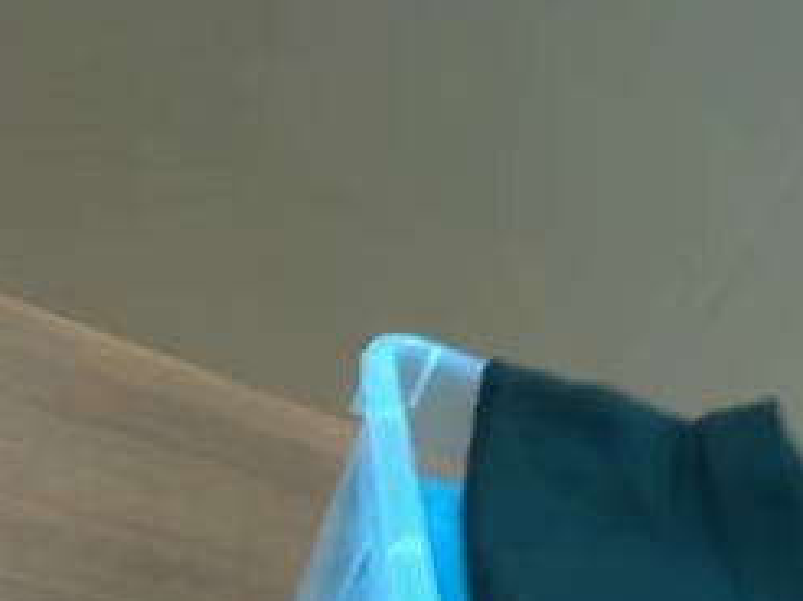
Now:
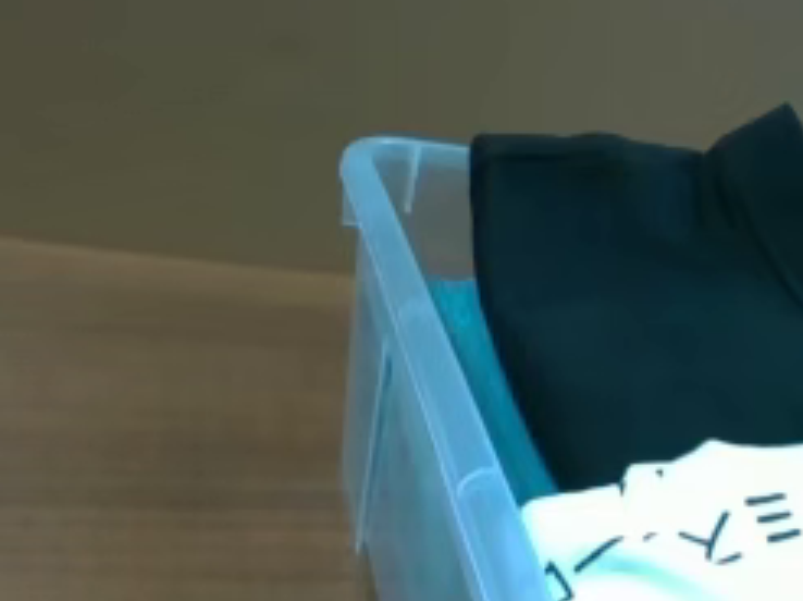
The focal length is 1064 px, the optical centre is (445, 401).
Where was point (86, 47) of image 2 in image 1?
[149, 152]
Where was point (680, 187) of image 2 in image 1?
[663, 455]
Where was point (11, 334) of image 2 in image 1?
[5, 406]
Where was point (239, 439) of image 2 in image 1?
[199, 568]
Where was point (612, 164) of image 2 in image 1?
[608, 419]
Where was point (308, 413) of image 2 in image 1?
[267, 553]
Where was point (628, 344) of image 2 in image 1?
out of view
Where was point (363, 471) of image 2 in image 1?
out of view
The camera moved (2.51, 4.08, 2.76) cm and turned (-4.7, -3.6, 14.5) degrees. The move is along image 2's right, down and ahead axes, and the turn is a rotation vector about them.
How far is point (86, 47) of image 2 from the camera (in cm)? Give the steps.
In image 1: (149, 152)
Lens distortion: small
Corrected for the turn = (149, 152) rotated by (4.7, 3.6, -14.5) degrees = (151, 139)
Parallax in y = 139 - 47 = 92 px
Pixels from centre = 139 - 401 = -262 px
Depth = (focal length * move down - pixels from centre * move ahead) / parallax = (1064 * 4.08 - (-262) * 2.76) / 92 = (4341.12 - (-723.12)) / 92 = 5064.24 / 92 = 55.0 cm
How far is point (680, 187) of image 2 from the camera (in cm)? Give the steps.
In image 1: (663, 455)
Lens distortion: small
Corrected for the turn = (663, 455) rotated by (4.7, 3.6, -14.5) degrees = (729, 303)
Parallax in y = 303 - 187 = 116 px
Pixels from centre = 303 - 401 = -98 px
Depth = (focal length * move down - pixels from centre * move ahead) / parallax = (1064 * 4.08 - (-98) * 2.76) / 116 = (4341.12 - (-270.48)) / 116 = 4611.6 / 116 = 39.8 cm
